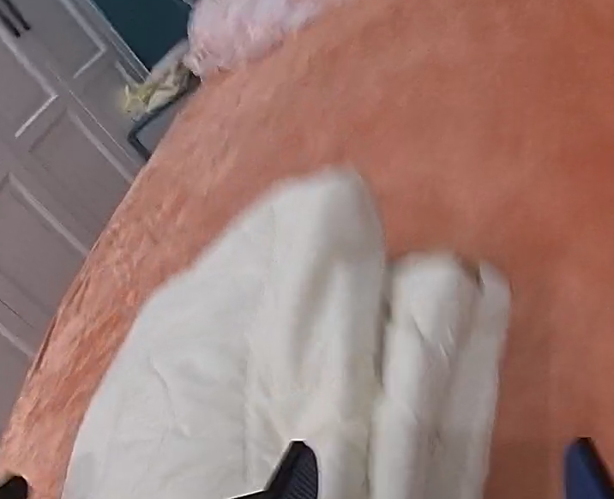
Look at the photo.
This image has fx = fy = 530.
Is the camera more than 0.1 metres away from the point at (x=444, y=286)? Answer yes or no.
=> Yes
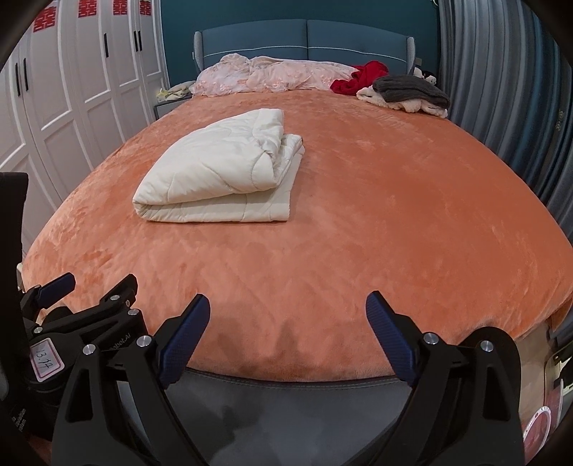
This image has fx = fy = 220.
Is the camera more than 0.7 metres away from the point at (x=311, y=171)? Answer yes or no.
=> No
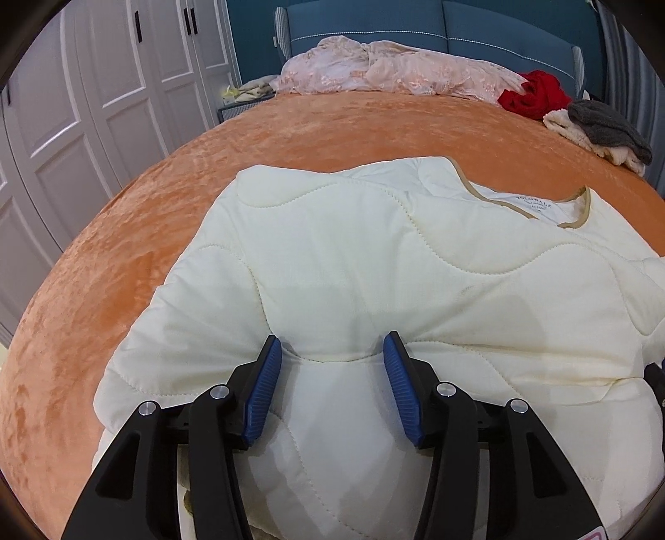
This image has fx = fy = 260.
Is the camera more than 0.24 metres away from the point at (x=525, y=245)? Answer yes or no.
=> No
